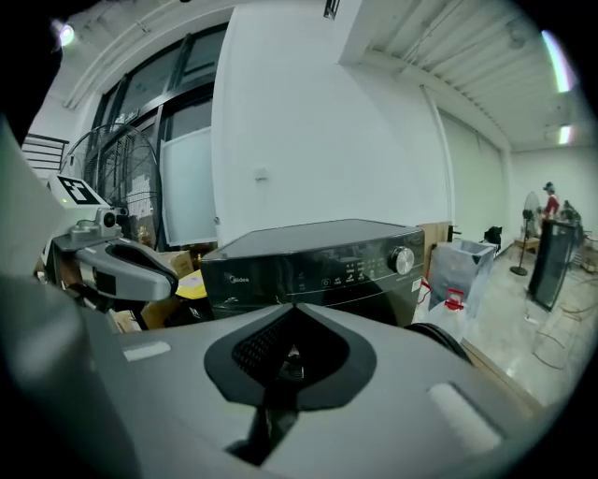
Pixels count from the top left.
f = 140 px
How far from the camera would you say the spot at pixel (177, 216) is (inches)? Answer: 50.3 inches.
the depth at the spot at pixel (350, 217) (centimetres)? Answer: 104.2 centimetres.
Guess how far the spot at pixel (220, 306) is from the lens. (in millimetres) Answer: 307 millimetres.
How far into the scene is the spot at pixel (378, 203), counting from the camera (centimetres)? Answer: 103.4 centimetres.
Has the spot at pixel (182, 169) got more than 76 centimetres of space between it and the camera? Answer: Yes.
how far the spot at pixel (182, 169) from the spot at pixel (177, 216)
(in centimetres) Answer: 51.5 centimetres.
